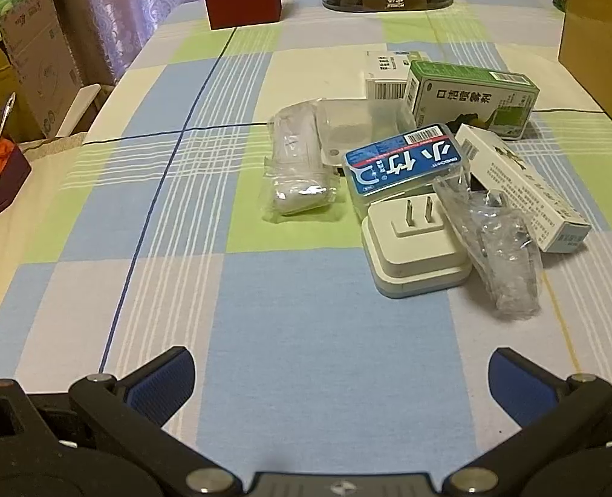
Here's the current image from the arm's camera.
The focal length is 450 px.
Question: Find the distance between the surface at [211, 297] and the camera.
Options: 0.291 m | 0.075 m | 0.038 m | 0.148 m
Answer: 0.291 m

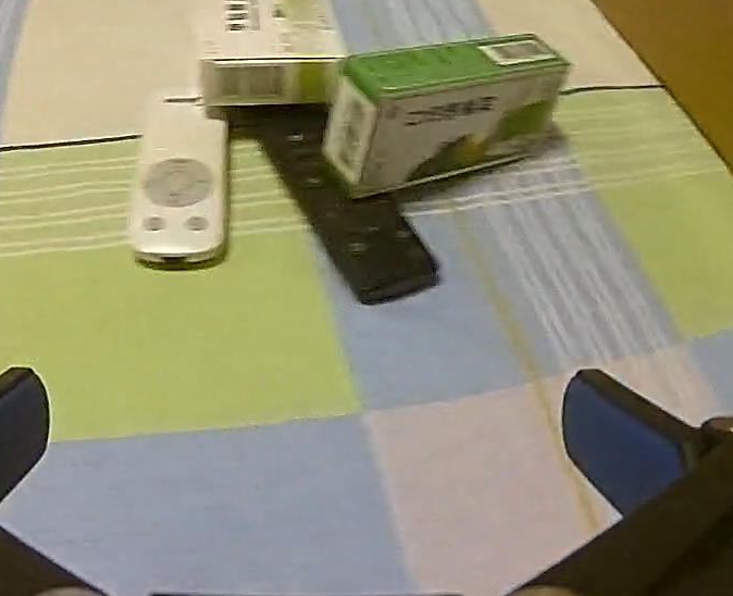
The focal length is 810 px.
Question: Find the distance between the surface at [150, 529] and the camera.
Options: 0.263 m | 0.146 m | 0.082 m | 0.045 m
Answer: 0.263 m

